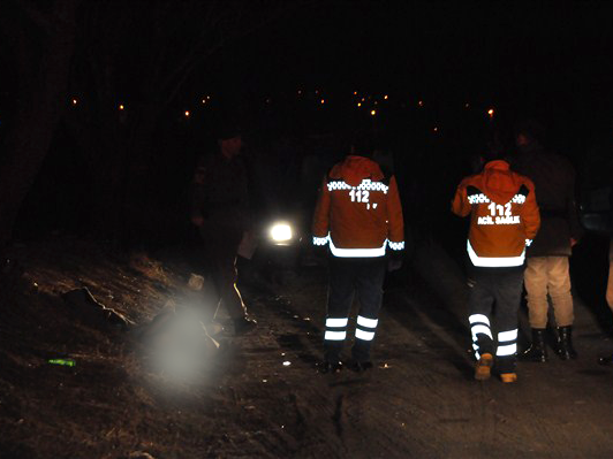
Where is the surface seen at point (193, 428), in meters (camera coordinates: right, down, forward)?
(-0.76, 1.33, 6.46)

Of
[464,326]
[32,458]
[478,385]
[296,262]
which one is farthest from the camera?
[296,262]

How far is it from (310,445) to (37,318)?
2997 mm

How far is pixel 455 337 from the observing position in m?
9.69

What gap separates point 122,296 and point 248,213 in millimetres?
2076

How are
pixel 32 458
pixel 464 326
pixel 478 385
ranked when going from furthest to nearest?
pixel 464 326 → pixel 478 385 → pixel 32 458

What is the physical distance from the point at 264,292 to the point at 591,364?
5.44 meters

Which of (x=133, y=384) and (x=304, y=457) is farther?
(x=133, y=384)

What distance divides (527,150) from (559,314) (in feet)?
4.93

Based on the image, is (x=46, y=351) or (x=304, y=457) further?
(x=46, y=351)

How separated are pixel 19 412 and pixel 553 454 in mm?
3306

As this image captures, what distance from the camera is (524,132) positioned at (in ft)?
27.2

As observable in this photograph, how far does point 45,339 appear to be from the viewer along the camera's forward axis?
25.2 feet

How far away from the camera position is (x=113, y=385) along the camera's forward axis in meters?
7.01

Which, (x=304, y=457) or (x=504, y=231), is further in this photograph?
(x=504, y=231)

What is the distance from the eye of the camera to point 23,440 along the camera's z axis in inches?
221

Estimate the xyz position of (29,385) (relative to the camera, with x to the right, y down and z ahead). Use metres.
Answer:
(-1.88, 1.06, 6.53)

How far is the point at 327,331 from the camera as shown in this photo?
811 centimetres

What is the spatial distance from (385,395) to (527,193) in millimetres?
1965

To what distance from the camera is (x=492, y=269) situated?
25.6 feet

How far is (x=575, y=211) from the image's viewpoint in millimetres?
8522

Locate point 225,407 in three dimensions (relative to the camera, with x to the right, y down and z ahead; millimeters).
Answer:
(-590, 1298, 7031)

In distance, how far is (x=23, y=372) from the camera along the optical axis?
6740 millimetres
